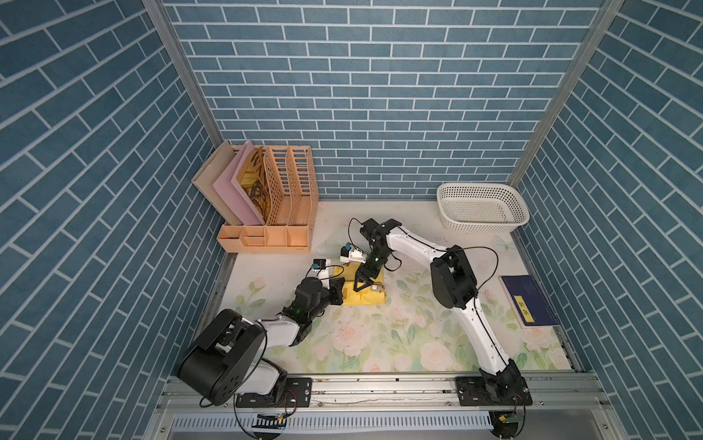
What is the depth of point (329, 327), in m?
0.868
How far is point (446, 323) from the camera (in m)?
0.881
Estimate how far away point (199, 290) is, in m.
0.916
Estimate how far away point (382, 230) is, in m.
0.789
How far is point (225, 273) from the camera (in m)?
1.030
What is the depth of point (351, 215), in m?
1.176
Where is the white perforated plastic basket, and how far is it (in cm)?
(464, 208), 120.0 cm
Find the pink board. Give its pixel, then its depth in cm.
(229, 186), 87.2 cm
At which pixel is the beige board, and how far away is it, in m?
(204, 180), 0.883 m
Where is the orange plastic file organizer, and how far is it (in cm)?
(291, 225), 108.8 cm
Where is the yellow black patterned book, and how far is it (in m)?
(253, 177), 1.006 m
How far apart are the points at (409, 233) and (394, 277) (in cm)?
31.2
